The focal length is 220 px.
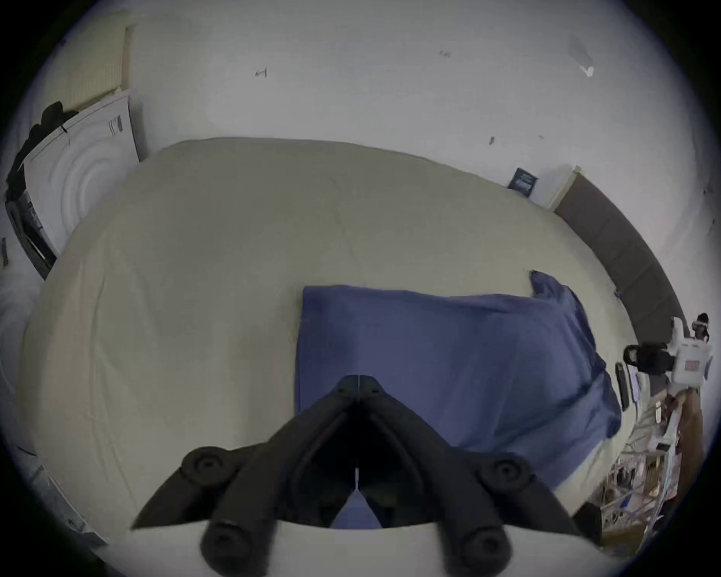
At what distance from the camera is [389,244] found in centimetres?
34.8

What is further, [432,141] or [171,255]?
[432,141]

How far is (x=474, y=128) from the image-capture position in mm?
667

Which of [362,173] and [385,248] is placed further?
[362,173]

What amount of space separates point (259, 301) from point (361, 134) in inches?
30.92

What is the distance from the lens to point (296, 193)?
39.8cm

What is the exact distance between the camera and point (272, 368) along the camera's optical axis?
0.658 feet

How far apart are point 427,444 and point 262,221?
0.368 meters

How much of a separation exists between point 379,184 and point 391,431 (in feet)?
1.697

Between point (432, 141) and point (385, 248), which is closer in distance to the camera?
point (385, 248)

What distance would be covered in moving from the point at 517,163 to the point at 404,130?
60.7 cm

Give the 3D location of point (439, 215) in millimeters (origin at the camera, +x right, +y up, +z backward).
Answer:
(178, 163, -450)

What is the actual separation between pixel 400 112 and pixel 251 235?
749 mm

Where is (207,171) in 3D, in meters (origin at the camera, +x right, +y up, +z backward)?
(-0.400, 0.306, -0.421)

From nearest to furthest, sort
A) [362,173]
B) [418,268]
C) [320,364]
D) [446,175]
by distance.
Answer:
[320,364] < [418,268] < [362,173] < [446,175]

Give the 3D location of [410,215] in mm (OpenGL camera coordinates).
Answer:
(103, 150, -423)

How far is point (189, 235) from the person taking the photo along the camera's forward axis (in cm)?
28.2

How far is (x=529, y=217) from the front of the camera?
2.113ft

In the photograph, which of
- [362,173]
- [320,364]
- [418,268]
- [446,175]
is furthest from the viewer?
[446,175]

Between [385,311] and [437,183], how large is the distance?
1.691 ft

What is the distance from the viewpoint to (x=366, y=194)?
17.39 inches

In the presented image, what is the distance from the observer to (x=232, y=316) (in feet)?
0.731

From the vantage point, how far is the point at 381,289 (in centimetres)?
28.3
